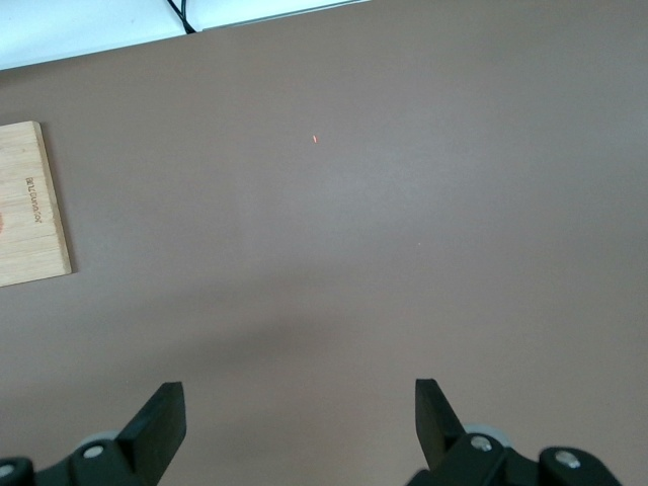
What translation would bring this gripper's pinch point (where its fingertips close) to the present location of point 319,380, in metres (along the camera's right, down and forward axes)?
(-0.001, 0.156, 0.459)

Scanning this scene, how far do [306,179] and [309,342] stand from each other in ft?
0.837

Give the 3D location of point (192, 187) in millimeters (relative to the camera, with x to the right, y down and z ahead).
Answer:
(-206, -88, 603)

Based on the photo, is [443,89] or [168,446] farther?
[443,89]

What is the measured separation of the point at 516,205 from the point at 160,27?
0.608 metres

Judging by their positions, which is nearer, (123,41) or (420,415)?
(420,415)

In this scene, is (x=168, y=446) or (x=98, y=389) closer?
(x=168, y=446)

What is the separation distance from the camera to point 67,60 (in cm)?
59.1

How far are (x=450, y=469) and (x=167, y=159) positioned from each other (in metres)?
0.606

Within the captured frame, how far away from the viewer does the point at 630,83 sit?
0.599m

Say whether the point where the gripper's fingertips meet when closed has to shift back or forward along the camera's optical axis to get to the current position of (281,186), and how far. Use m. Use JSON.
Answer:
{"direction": "forward", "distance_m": 0.440}

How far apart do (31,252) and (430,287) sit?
0.614m

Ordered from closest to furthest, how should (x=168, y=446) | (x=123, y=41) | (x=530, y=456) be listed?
1. (x=168, y=446)
2. (x=123, y=41)
3. (x=530, y=456)

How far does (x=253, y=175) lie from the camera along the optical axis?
603mm

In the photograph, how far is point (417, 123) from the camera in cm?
60.0

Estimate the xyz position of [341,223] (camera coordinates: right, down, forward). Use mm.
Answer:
(23, -33, 608)

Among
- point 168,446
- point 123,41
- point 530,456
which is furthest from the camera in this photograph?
point 530,456

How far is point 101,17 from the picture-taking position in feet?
1.880

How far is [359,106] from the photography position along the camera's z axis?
598 mm

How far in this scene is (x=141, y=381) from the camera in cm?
62.0

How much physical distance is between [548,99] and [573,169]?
0.378ft

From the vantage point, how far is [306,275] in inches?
24.11

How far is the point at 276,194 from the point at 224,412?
35.7 centimetres

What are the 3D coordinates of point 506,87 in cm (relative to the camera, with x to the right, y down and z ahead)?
(27.7, -24.2, 59.8)

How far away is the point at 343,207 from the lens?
607mm

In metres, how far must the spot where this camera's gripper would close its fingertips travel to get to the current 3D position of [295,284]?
0.451

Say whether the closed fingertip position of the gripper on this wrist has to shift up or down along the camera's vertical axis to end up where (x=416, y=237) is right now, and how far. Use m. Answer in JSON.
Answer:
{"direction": "up", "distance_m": 0.071}
